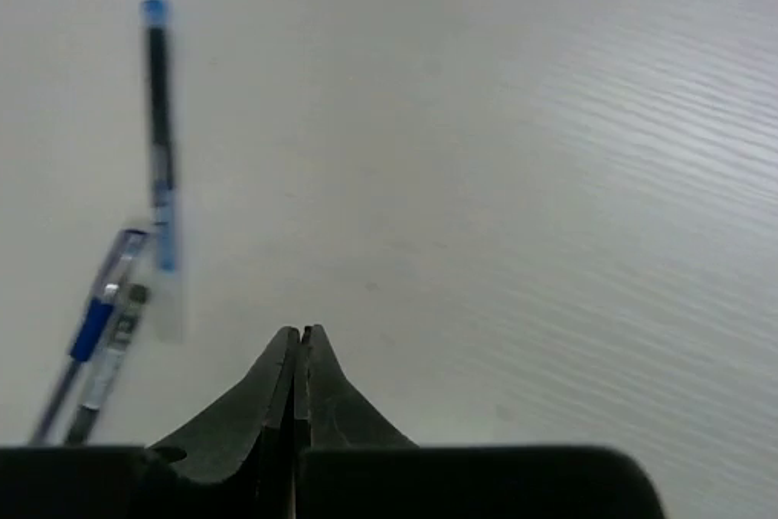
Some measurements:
What is the forward (approach-axis) distance from the jaw tips to the blue-ended pen seen at (156, 120)? ~0.129 metres.
Tell me the sideways offset of the blue-ended pen seen at (156, 120) relative to the end effector. 0.065 metres left.
